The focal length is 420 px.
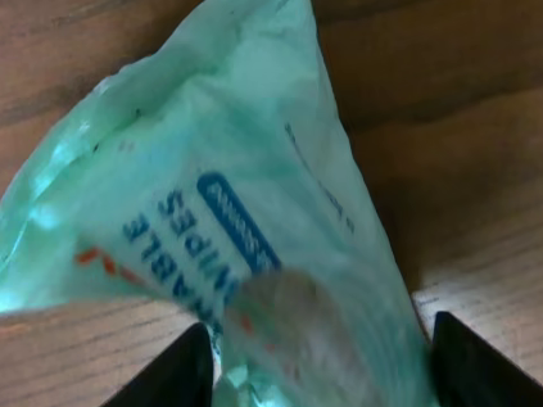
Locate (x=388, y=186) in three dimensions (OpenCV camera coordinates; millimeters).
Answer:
(29, -4, 101)

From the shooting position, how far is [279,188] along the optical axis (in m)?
0.091

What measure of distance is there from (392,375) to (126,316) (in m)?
0.073

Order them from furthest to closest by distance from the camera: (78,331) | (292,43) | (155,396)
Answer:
(78,331) → (292,43) → (155,396)

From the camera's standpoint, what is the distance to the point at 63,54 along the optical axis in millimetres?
103

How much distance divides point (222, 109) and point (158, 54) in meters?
0.019

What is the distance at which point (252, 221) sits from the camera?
0.297 feet

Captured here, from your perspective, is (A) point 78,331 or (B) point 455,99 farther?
(A) point 78,331

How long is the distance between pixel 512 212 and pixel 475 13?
48mm

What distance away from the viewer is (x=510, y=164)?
3.78 inches

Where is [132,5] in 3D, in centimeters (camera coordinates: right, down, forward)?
(-3.1, -4.5, 9.8)

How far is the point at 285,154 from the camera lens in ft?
0.299

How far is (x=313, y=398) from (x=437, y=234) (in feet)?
0.166

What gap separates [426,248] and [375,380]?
3.8 centimetres

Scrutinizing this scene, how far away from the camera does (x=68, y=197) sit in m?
0.102

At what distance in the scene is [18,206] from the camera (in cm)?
10.8

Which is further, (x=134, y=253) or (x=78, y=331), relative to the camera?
(x=78, y=331)

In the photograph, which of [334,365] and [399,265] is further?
[399,265]

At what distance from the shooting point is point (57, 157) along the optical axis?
10.2cm

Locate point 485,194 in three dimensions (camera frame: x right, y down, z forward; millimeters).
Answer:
(53, -2, 98)

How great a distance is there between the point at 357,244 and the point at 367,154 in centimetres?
2.3

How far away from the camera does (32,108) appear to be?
10.7 cm

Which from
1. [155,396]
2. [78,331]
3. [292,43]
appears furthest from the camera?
[78,331]
